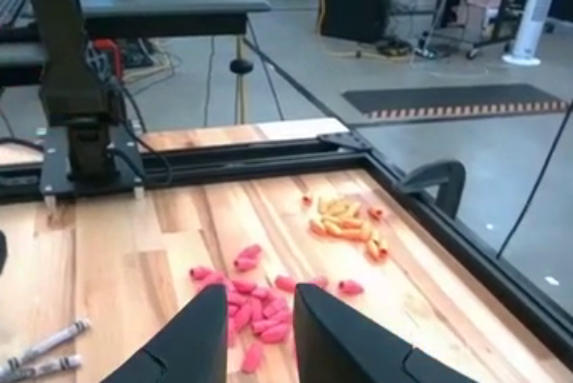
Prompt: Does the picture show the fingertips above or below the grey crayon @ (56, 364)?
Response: above

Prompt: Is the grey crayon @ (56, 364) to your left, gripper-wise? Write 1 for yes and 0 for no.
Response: 1

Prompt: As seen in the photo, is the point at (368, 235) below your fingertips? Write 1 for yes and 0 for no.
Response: 0

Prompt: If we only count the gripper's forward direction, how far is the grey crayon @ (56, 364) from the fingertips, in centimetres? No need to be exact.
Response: 24 cm

